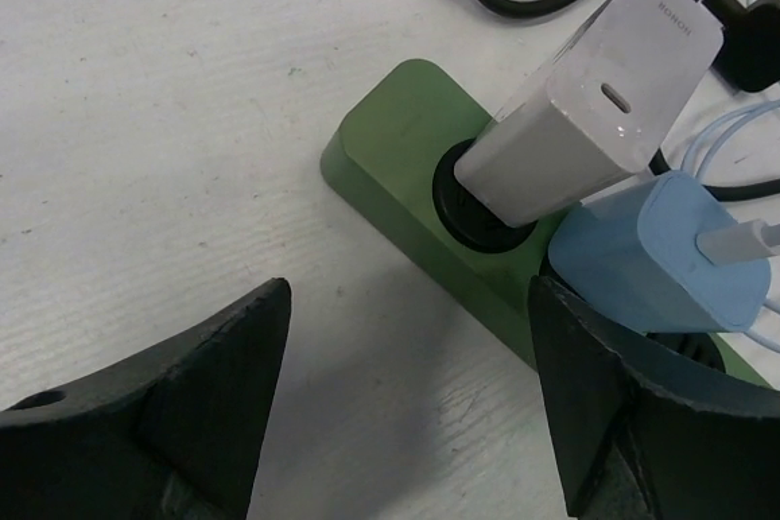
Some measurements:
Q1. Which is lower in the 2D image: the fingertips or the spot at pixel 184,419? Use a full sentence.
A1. In the 2D image, the spot at pixel 184,419 appears lower than the fingertips.

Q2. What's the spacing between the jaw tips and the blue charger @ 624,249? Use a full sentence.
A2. The separation between the fingertips and the blue charger @ 624,249 measures 5.8cm.

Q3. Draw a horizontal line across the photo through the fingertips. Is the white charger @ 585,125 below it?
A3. No.

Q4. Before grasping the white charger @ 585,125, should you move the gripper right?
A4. Yes.

